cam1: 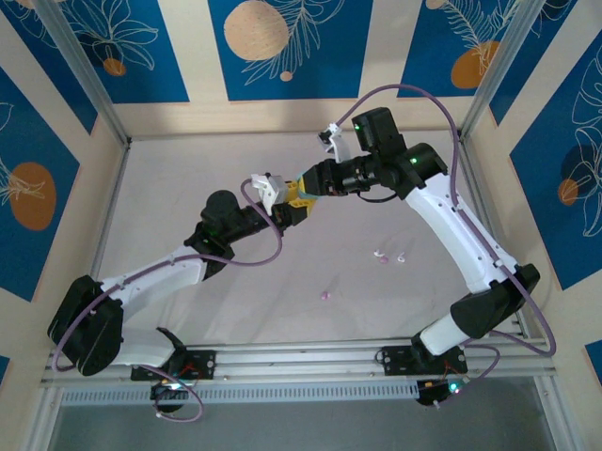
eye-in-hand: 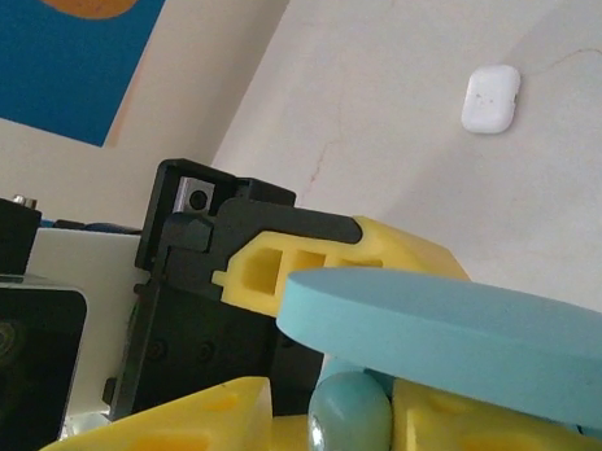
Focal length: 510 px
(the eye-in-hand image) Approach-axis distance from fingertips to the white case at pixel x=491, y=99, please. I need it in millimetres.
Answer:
Around 363mm to go.
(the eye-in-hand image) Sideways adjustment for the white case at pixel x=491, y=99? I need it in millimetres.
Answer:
Close to 137mm to the right.
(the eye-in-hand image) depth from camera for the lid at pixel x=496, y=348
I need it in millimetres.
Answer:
57mm.
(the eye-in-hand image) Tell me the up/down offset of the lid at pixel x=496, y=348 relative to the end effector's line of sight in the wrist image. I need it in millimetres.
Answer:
Nudge it 34mm up.
